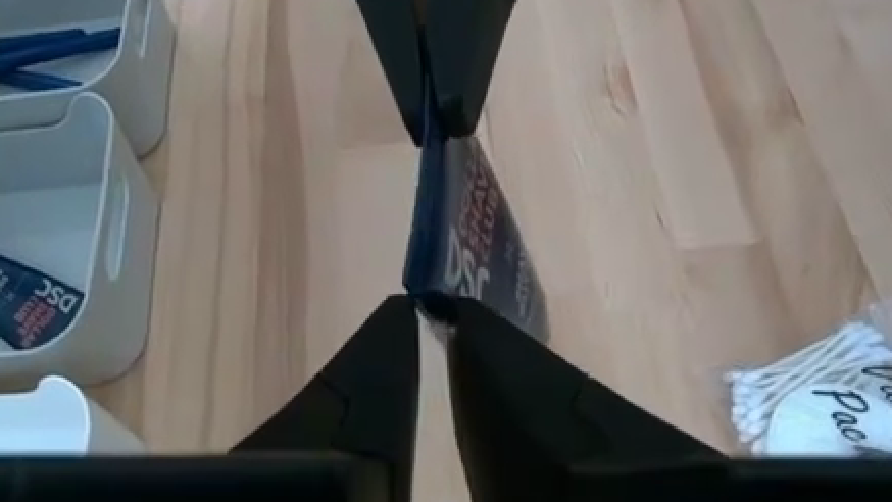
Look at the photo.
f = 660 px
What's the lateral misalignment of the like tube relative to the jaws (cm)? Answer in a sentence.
The lateral move that lines the hand up with the like tube is 21.5 cm left.

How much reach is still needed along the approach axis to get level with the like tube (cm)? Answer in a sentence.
The along-axis distance from the fingertips to the like tube works out to 22.8 cm.

